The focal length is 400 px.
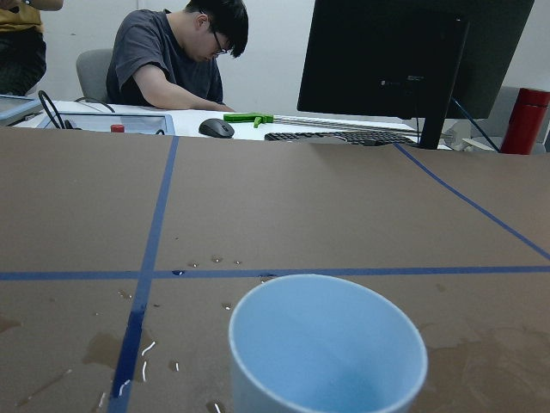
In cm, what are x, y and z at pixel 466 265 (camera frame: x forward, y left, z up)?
(37.7, -18.2, -5.7)

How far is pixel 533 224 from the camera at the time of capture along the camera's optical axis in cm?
48.0

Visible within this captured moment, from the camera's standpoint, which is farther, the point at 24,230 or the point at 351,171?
the point at 351,171

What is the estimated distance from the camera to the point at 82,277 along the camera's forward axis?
11.96 inches

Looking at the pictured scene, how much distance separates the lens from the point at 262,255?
358 mm

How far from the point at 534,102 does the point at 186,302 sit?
83.9cm

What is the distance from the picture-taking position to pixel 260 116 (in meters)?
1.230

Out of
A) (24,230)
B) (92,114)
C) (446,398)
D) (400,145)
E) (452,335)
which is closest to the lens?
(446,398)

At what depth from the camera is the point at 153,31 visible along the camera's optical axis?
1.259 metres

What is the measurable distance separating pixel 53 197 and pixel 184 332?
25.2cm

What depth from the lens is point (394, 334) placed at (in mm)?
171

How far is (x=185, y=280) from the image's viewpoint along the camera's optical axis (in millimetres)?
313

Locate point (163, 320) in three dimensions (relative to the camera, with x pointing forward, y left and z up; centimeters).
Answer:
(27.0, 7.6, -7.9)

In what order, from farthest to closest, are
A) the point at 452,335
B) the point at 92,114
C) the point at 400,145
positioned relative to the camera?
the point at 92,114 → the point at 400,145 → the point at 452,335

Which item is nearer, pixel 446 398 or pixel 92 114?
pixel 446 398

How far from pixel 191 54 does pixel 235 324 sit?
4.404 ft

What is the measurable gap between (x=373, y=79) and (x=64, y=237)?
66.4 centimetres

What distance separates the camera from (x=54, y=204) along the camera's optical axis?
15.97 inches

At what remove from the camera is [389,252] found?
385mm

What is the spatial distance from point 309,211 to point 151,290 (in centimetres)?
21.0

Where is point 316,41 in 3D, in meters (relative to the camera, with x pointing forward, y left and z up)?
(0.746, -0.078, 0.307)

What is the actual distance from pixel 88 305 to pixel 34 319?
0.106ft
